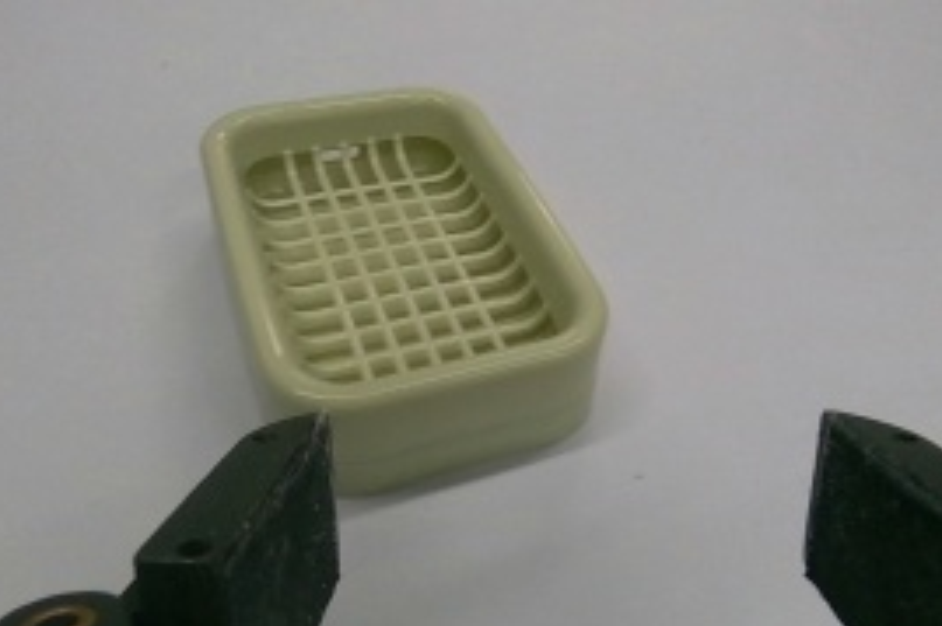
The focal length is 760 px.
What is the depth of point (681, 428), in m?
0.20
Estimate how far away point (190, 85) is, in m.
0.29
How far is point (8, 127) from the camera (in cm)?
26.5
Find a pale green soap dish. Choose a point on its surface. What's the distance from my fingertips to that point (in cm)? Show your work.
Where the fingertips would meet: at (558, 470), depth ~ 11.4 cm
Pale green soap dish: at (425, 309), depth ~ 20.8 cm
Ahead = object depth - fingertip depth = 20.8 - 11.4 = 9.4 cm
Right of the fingertips ~ -2.8 cm
Down from the fingertips ~ -3.8 cm
Total distance = sqrt(ahead**2 + right**2 + down**2) = sqrt(9.4**2 + (-2.8)**2 + (-3.8)**2) = 10.5 cm
